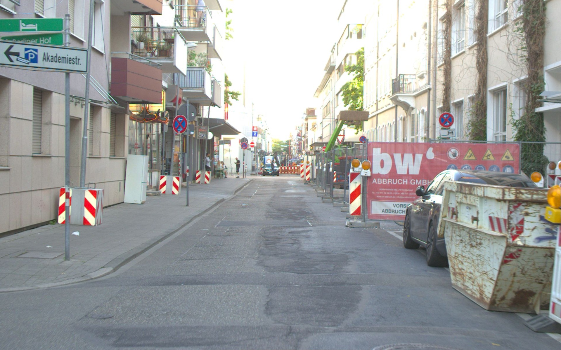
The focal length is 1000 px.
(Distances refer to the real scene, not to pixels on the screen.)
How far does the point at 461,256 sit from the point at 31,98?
971cm

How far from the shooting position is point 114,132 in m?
27.1

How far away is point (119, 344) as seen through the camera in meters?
8.13

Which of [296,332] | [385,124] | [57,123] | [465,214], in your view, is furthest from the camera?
[385,124]

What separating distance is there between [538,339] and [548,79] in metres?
18.5

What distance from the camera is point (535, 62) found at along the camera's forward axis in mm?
26205

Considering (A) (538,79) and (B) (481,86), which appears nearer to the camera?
(A) (538,79)

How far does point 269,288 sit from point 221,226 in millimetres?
11580

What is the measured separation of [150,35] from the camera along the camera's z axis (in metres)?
32.7

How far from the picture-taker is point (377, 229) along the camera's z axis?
22.1 m

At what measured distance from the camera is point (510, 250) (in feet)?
30.9

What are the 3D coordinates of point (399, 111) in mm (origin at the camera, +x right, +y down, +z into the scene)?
(7483, -3678, 62158)

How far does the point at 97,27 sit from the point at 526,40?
12.6 metres

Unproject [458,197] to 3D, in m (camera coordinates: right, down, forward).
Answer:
(2.15, 0.31, 11.95)

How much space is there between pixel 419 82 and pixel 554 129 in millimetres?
26460

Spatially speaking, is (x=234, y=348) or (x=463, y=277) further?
(x=463, y=277)

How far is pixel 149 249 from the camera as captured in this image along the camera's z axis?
16.6 metres

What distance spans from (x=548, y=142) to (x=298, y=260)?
42.4ft

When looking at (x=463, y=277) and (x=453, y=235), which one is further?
(x=453, y=235)

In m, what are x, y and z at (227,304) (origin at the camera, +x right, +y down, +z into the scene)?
(-0.52, 1.35, 10.23)

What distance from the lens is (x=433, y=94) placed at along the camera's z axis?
47238 millimetres

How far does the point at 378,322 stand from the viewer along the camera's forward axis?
929 centimetres

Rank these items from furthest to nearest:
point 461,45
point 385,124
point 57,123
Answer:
point 385,124
point 461,45
point 57,123
